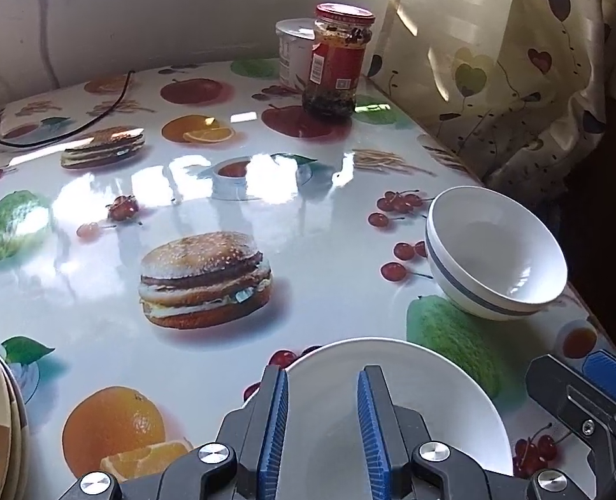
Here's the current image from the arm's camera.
Q: What distance is point (208, 14) from the camera at? Reply in plain English.
A: It's about 50.9 centimetres away.
Q: What distance is point (490, 262) from the camera at? Reply in plain English.
A: It's about 27.9 centimetres away.
Q: What distance is point (457, 35) from the camera at? Reply in plain English.
A: It's about 47.9 centimetres away.
Q: What distance is point (49, 21) from the camera at? Reply in plain English.
A: It's about 40.7 centimetres away.
Q: What distance is point (227, 399) from the camera at? Reply in plain English.
A: It's about 20.7 centimetres away.
Q: What distance is point (278, 165) from the camera at? Reply in plain English.
A: It's about 36.6 centimetres away.
